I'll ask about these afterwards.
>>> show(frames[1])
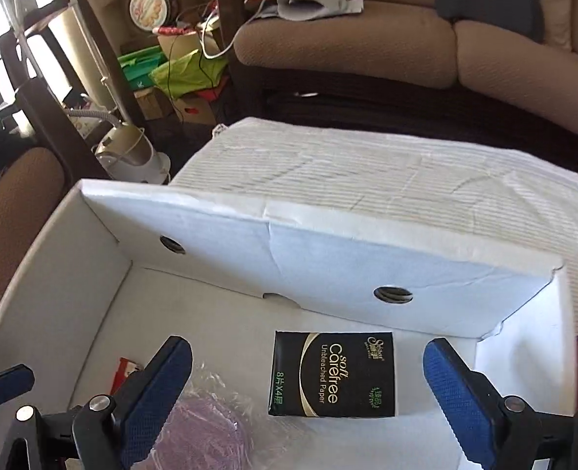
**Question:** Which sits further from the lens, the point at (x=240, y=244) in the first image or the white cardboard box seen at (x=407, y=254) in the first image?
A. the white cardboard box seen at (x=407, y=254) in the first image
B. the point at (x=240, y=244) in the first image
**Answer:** B

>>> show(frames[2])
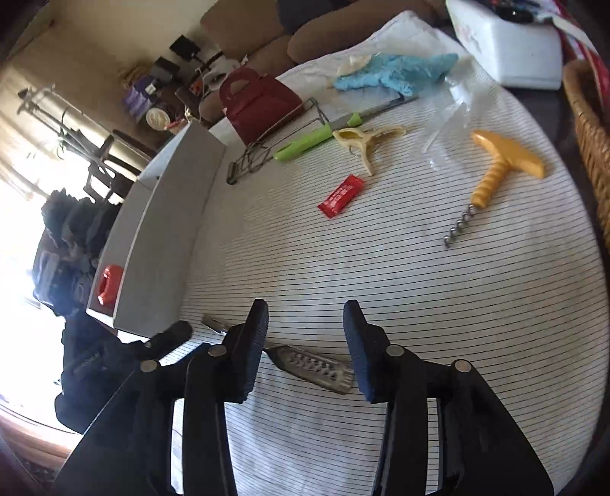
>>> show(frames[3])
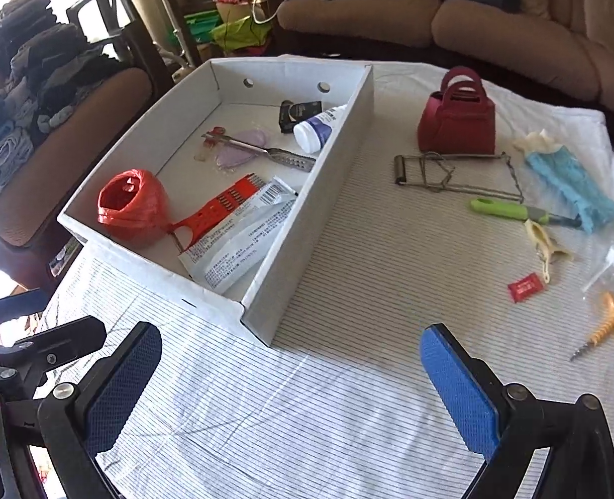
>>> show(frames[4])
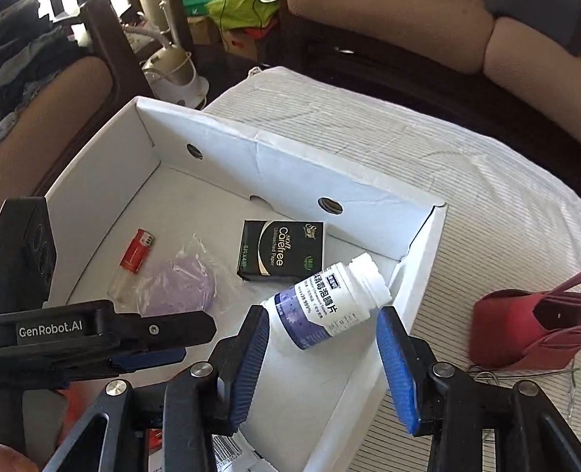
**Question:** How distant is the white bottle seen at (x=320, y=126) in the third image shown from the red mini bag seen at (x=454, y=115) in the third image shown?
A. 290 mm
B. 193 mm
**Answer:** B

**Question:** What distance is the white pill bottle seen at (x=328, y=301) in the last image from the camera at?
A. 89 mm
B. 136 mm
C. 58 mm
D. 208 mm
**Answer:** D

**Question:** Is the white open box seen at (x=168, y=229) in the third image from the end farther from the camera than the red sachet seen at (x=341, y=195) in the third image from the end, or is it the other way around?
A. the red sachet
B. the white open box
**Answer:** B

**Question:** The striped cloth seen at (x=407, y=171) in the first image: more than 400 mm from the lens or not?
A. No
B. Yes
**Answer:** A

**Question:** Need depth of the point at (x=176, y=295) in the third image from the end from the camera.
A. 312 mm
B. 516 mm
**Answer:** A

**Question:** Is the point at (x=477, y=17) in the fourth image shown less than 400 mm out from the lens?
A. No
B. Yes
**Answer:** A

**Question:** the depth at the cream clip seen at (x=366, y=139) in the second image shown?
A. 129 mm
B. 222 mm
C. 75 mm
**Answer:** B

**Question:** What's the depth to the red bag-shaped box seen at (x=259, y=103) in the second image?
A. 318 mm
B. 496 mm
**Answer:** A

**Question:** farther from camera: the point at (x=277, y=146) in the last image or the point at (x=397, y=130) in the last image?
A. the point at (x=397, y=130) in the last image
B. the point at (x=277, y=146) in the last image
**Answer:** A

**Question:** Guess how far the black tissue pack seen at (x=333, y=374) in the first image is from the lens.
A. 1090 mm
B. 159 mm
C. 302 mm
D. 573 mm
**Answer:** B

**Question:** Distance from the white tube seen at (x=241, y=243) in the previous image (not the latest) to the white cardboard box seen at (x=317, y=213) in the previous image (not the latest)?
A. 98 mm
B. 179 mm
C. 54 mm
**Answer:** A

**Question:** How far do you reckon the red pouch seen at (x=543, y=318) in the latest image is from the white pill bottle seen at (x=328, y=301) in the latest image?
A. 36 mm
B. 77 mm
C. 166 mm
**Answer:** C

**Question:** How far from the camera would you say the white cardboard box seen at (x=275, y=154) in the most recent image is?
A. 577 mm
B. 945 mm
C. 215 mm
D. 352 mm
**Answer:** C

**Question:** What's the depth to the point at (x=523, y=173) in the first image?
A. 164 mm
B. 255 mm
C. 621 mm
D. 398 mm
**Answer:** B

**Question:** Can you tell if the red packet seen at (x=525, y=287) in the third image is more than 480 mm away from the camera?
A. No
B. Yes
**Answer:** A

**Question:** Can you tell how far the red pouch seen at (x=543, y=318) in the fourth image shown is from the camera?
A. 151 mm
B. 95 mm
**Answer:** A

